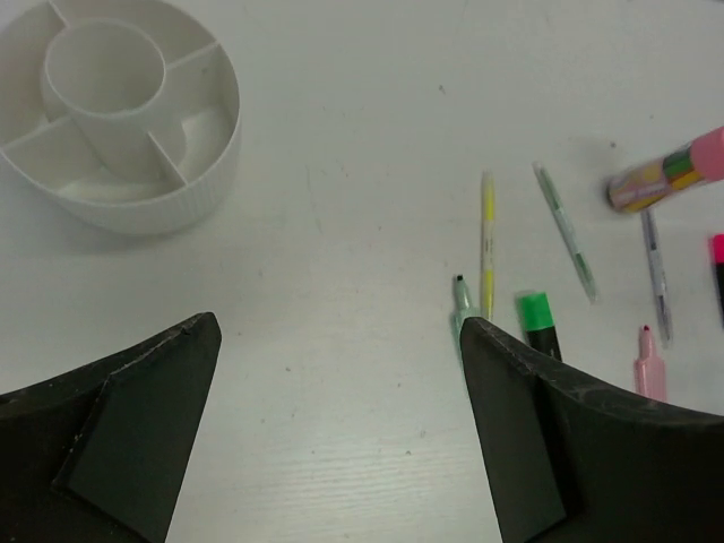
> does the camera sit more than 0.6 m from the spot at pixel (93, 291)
no
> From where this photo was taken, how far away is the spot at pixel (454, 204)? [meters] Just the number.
0.422
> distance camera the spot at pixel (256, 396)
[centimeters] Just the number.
34.8
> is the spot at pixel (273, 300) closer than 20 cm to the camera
no
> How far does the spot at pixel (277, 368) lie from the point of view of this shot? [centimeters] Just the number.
35.6
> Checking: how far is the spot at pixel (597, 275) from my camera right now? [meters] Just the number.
0.448
